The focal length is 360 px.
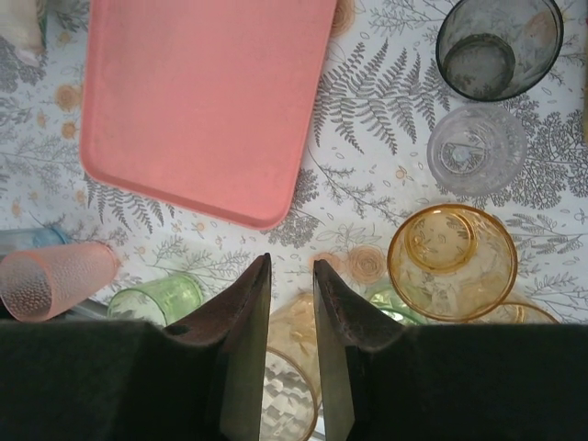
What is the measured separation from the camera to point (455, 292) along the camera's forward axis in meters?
0.321

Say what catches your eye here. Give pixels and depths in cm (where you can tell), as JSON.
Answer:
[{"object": "salmon-pink tray", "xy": [208, 101], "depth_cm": 37.5}, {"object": "clear glass", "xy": [476, 147]}, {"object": "smoky glass", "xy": [499, 46]}]

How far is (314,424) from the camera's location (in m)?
0.243

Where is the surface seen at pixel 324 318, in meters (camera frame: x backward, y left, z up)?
(-0.100, -0.008, -0.027)

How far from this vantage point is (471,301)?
0.262m

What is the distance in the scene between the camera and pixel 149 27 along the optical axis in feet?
1.253

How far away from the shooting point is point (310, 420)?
0.243 meters

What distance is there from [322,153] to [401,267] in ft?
0.434

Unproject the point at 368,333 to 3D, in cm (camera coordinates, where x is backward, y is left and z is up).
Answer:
(-7.2, -1.5, -2.3)

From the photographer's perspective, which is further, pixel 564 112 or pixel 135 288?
pixel 135 288

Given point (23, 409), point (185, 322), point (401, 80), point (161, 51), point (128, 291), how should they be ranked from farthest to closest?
point (161, 51) → point (128, 291) → point (401, 80) → point (185, 322) → point (23, 409)

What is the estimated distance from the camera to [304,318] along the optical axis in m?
0.312

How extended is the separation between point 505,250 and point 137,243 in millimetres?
385

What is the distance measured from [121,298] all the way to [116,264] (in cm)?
10.7

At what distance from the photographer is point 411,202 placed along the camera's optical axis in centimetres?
33.4

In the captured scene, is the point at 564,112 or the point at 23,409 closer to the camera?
the point at 23,409

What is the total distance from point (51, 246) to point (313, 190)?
291 millimetres

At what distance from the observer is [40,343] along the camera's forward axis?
0.109ft
